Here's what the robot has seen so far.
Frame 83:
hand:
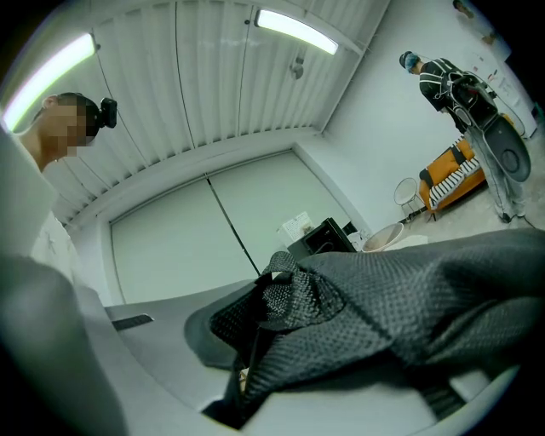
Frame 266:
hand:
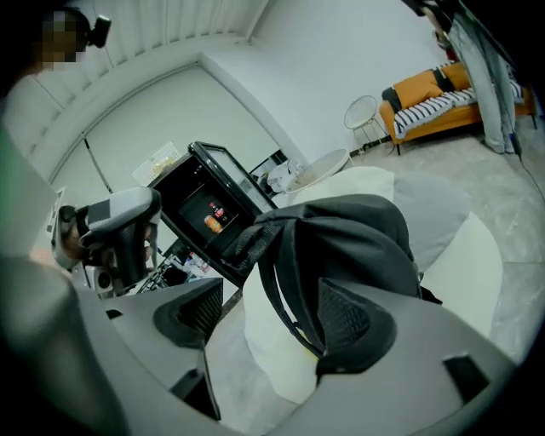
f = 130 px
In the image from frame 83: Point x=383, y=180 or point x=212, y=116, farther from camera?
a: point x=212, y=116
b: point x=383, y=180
b
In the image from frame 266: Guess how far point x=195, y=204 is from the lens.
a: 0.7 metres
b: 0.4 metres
a
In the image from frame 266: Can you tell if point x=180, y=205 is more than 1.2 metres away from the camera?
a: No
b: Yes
a
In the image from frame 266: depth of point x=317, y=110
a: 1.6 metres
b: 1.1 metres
a
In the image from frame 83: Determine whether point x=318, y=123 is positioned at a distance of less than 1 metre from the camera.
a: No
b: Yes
a
